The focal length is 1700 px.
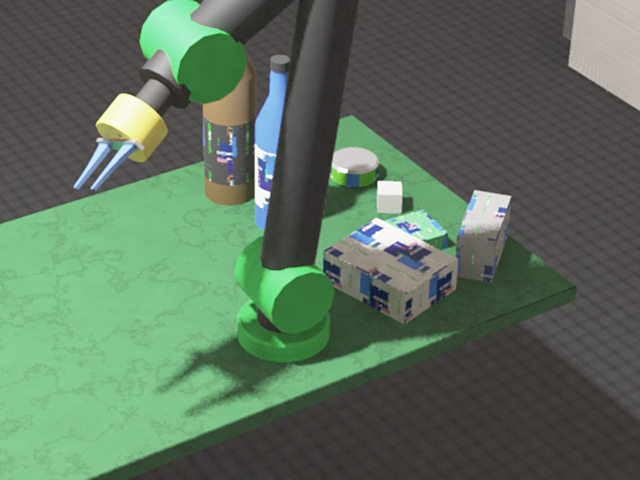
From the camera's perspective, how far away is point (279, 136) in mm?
2386

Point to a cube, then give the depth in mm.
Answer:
(389, 197), 2835 mm

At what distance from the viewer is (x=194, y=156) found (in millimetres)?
4399

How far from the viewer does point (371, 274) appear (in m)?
2.603

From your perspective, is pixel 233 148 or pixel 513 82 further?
pixel 513 82

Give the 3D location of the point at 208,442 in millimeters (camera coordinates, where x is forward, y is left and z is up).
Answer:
(2391, 156, -284)

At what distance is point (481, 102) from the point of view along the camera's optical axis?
15.318 ft

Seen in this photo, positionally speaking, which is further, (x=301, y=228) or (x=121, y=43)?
(x=121, y=43)

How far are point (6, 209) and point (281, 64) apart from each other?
169.1cm

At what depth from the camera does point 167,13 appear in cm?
231.1

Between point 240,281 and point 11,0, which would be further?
point 11,0

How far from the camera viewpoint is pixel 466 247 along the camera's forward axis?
8.759 ft

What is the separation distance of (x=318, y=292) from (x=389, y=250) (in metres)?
0.221

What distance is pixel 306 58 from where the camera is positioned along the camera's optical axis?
7.533 feet

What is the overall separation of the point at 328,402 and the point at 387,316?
100.1 centimetres

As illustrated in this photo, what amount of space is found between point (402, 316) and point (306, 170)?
1.105 feet

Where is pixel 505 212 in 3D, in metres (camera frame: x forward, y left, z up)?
(2.720, -0.296, 0.044)

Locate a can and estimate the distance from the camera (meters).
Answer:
(354, 167), 2.906 meters

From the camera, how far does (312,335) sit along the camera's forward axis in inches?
98.88
